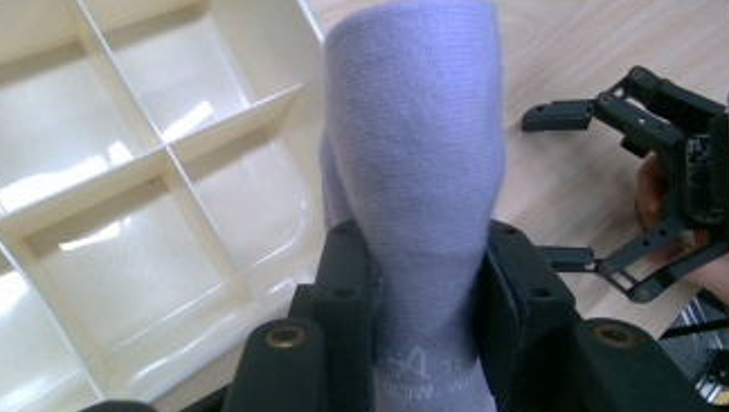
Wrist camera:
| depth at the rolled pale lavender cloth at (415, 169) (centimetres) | 7.9 |
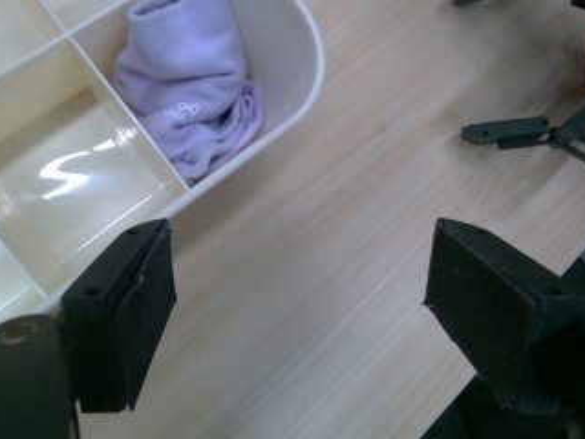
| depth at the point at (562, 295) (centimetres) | 6.7 |
